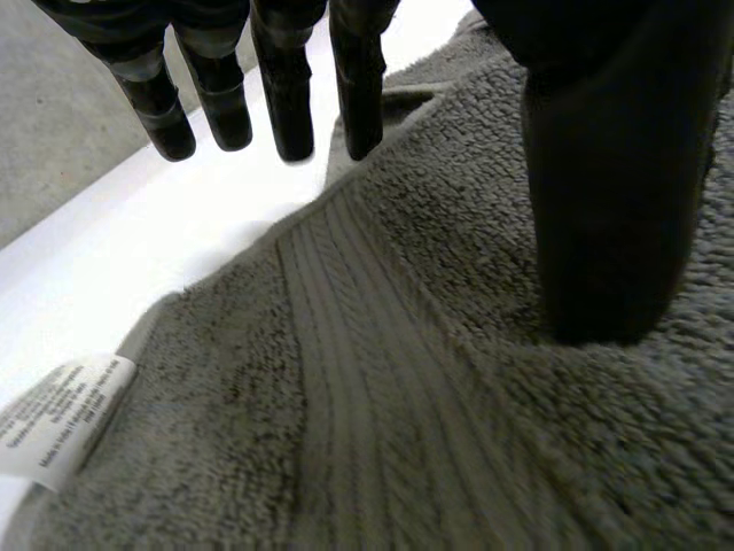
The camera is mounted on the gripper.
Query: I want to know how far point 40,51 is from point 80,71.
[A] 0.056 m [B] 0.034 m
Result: B
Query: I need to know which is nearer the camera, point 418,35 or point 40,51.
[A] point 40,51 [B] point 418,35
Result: B
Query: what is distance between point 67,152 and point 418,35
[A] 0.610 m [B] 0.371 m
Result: B
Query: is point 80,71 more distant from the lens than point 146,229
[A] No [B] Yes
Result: B
